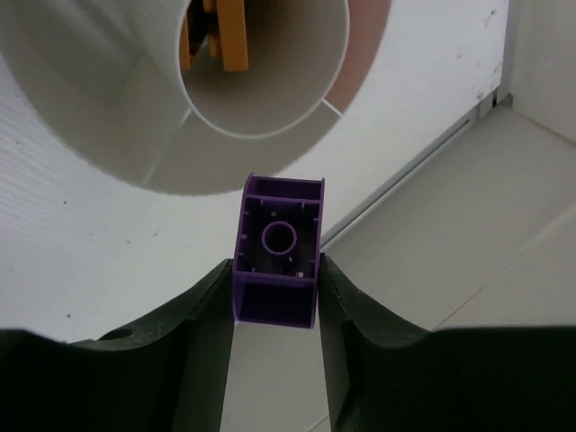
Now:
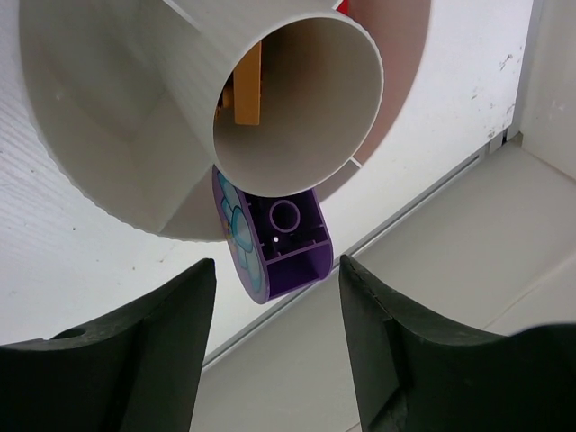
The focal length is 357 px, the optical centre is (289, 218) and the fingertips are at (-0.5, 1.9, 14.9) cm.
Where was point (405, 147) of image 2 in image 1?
[391, 109]
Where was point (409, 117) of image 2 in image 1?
[390, 75]
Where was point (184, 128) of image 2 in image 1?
[158, 74]
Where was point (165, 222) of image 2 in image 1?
[150, 173]
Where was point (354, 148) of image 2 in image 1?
[325, 87]
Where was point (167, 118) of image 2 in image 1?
[145, 71]
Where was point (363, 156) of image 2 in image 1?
[340, 102]
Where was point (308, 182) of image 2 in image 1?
[284, 122]
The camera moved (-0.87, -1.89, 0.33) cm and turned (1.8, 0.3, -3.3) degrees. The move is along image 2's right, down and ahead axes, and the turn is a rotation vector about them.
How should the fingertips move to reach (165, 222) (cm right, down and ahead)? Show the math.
Same point in image 1: (150, 173)
Lens distortion: small
Without the rotation = (150, 173) rotated by (-1.8, -0.3, 3.3) degrees = (151, 176)
Shift in y = 176 - 222 = -46 px
Pixels from centre = 176 - 218 = -42 px
Depth = (focal length × move down - pixels from centre × move ahead) / shift = (357 × (-1.89) - (-42) × 0.33) / (-46) = (-674.73 - (-13.86)) / (-46) = -660.87 / (-46) = 14.4 cm
Right of the camera = (x - centre x) × depth / focal length = (165 - 289) × 14.4 / 357 = -5.0 cm
Down from the camera = (y - centre y) × depth / focal length = (222 - 218) × 14.4 / 357 = 0.2 cm
From the fingertips = (right, down, depth) - fingertips = (-5.0, 0.2, 14.4) - (-0.5, 1.9, 14.9) = (-4.5, -1.7, -0.5) cm
Between the fingers? maybe
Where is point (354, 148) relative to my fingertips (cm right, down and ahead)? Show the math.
Same point in image 1: (325, 87)
Lens distortion: small
Without the rotation = (325, 87) rotated by (-1.8, -0.3, 3.3) degrees = (330, 102)
Shift in y = 102 - 148 = -46 px
Pixels from centre = 102 - 218 = -116 px
Depth = (focal length × move down - pixels from centre × move ahead) / shift = (357 × (-1.89) - (-116) × 0.33) / (-46) = (-674.73 - (-38.28)) / (-46) = -636.45 / (-46) = 13.8 cm
Right of the camera = (x - centre x) × depth / focal length = (354 - 289) × 13.8 / 357 = 2.5 cm
Down from the camera = (y - centre y) × depth / focal length = (148 - 218) × 13.8 / 357 = -2.7 cm
From the fingertips = (right, down, depth) - fingertips = (2.5, -2.7, 13.8) - (-0.5, 1.9, 14.9) = (3.0, -4.6, -1.1) cm
Between the fingers? no
